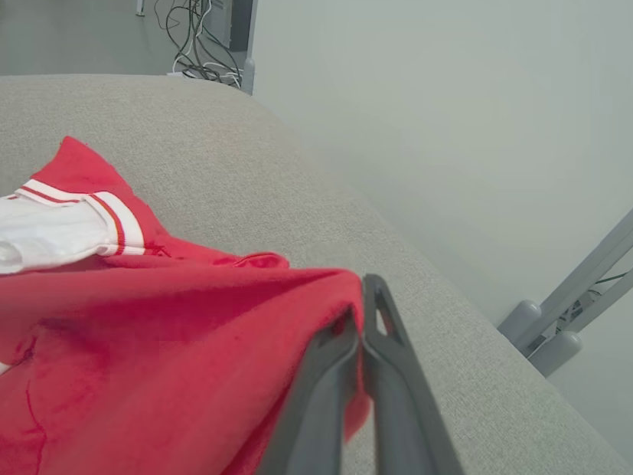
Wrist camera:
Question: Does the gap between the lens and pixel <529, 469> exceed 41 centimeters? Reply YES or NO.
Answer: NO

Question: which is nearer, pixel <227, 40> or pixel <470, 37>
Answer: pixel <470, 37>

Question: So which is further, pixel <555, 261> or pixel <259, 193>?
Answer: pixel <555, 261>

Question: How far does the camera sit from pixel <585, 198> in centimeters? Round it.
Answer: about 50 centimeters

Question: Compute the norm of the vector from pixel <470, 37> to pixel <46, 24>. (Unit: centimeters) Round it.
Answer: about 158 centimeters

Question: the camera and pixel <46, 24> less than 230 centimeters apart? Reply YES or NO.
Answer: YES

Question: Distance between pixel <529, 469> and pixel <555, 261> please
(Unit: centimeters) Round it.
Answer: about 40 centimeters

